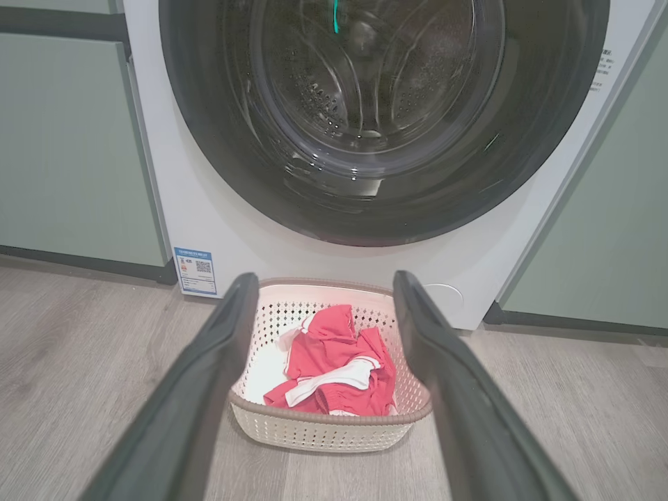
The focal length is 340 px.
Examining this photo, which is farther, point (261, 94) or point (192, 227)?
point (192, 227)

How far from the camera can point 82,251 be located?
0.678m

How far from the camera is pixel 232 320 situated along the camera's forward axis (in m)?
0.087

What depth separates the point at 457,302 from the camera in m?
0.673

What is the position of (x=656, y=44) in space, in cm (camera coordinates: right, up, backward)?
(40.2, 25.8, -40.5)

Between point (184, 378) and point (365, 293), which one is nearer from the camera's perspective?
point (184, 378)

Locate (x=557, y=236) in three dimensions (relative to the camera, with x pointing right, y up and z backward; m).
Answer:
(0.388, 0.024, -0.579)

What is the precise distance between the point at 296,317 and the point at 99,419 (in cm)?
35.6

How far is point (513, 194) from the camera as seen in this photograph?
0.522 m

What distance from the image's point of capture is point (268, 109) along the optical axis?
1.582 feet

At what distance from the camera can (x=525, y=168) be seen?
454 mm

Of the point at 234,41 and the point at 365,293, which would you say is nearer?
the point at 234,41

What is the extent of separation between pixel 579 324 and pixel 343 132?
0.655 meters

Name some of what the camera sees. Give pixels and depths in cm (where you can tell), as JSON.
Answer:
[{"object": "door", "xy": [558, 105], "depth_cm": 40.9}, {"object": "clothes", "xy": [336, 361]}, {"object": "basket", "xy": [322, 435], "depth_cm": 44.8}]

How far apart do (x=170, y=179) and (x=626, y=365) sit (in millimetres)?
1019

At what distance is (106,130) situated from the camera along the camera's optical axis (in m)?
0.523

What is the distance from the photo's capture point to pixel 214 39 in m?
0.405

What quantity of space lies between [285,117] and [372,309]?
0.355 metres
